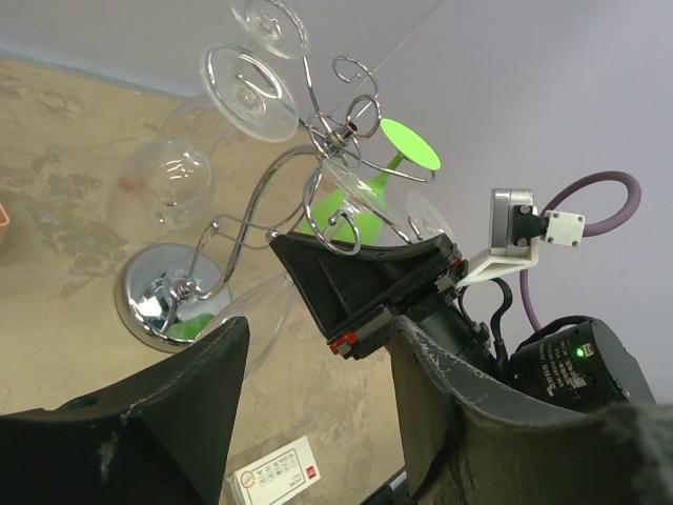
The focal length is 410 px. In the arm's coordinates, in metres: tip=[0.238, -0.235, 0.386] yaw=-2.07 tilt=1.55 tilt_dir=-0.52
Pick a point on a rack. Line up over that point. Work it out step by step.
Rack: at (337, 133)
Where the gripper would land: (55, 494)
Error right in the picture ≈ 0.042 m
Error up in the picture ≈ 0.214 m
Picture right, in the arm's axes = (cos(yaw), sin(yaw)) = (cos(-2.07), sin(-2.07)) = (-0.479, -0.878)
Picture up, in the arm's axes = (-sin(yaw), cos(yaw)) = (0.878, -0.479)
Move = error right · picture right + error up · picture up = 0.042 · (-0.479, -0.878) + 0.214 · (0.878, -0.479) = (0.168, -0.139) m
Target = tip + move = (0.238, -0.235) + (0.168, -0.139) = (0.406, -0.374) m
Distance to move = √(0.168² + (-0.139)²) = 0.218 m
Lined up before moving (within 0.02 m)? 0.218 ≥ 0.02, so no
